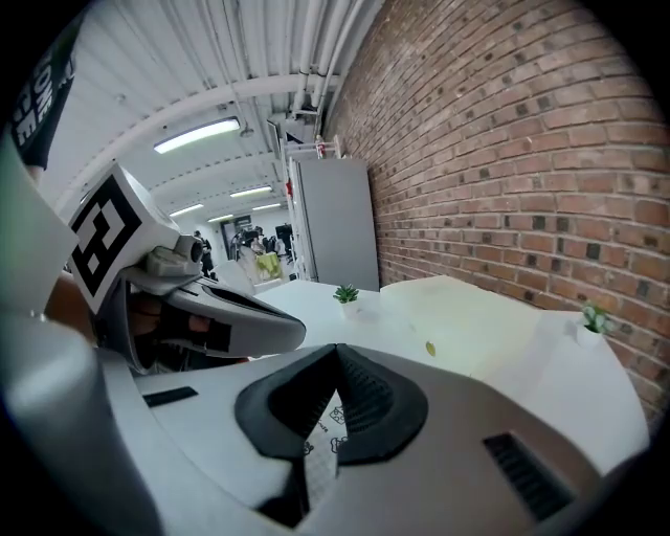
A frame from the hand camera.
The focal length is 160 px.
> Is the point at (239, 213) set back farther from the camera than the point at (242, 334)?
Yes.
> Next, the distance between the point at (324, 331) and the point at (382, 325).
Roughly 15.4 cm.
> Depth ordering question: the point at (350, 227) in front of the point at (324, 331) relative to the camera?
No.
